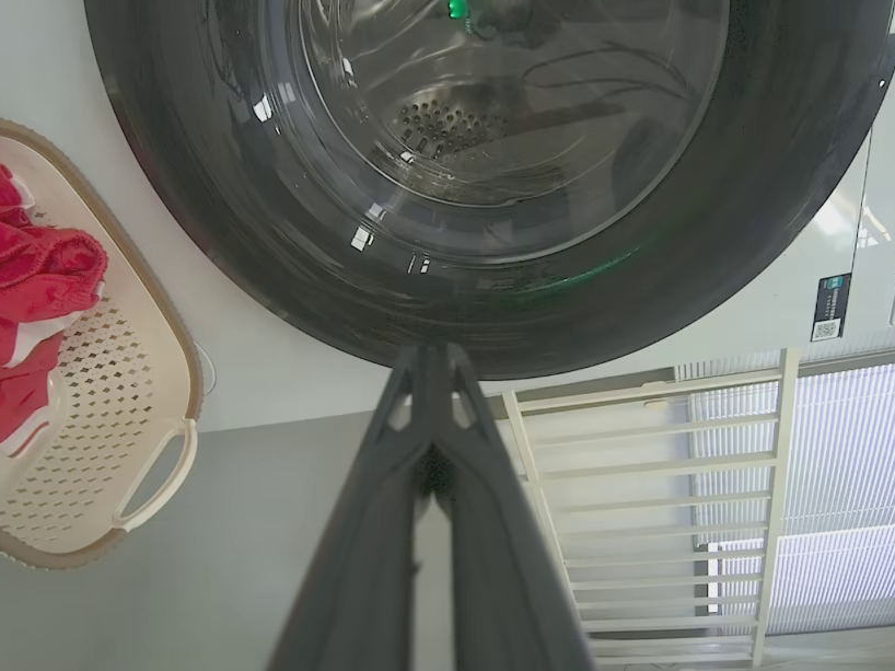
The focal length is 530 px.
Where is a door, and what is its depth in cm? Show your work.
Position in the image: (781, 218)
Endpoints: (125, 135), (866, 135)
Apparent size = 866 - 125 = 741 px
Actual size ~ 46.0 cm
Depth = focal length * actual size / apparent size = 530 * 46.0 / 741 = 32.9 cm
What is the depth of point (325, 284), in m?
0.405
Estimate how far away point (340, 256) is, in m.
0.399
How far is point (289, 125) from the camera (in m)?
0.389
